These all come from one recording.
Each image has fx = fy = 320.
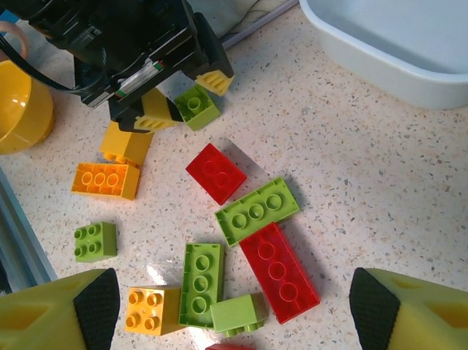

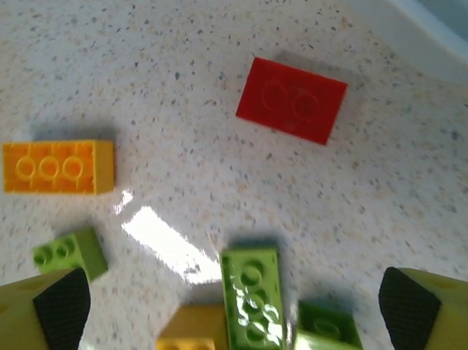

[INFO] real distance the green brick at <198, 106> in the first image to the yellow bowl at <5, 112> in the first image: 26.5cm
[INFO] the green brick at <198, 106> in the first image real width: 3.3cm
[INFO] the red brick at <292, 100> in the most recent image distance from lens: 16.1cm
